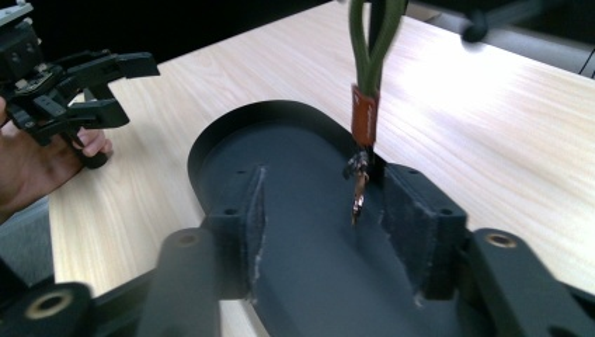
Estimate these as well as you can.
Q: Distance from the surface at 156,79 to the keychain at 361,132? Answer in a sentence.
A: The surface at 156,79 lies at a distance from the keychain at 361,132 of about 0.399 m.
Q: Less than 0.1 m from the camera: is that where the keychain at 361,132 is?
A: No
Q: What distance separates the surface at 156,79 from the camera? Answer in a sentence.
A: From the lens, the surface at 156,79 is about 0.469 m away.
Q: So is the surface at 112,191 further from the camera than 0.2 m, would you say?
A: Yes
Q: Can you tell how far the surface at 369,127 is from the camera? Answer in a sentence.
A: Relative to the camera, the surface at 369,127 sits at a depth of 0.183 m.
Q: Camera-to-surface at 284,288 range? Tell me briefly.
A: The surface at 284,288 sits 0.232 m from the camera.
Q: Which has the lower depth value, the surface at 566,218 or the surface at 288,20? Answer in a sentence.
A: Looking at the surface at 566,218 and the surface at 288,20, what sits nearer the lens is the surface at 566,218.
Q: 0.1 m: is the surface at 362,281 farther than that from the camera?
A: Yes
